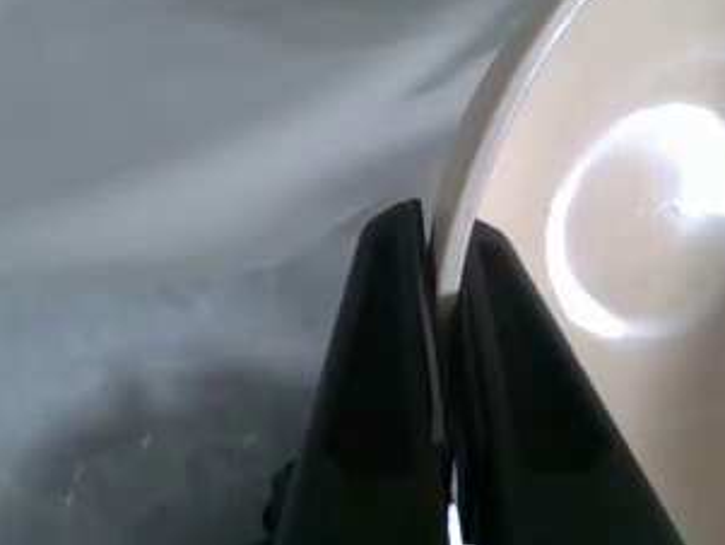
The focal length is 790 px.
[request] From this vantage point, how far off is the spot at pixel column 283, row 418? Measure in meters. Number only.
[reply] 0.787
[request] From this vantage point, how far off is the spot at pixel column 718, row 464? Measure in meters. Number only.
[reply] 0.165
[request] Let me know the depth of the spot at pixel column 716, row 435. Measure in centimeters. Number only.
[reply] 16.8
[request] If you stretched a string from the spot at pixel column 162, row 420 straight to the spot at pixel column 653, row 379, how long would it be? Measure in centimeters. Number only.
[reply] 63.0
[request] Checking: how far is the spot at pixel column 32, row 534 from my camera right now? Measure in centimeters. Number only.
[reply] 68.1
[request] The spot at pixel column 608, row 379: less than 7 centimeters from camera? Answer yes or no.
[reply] No.
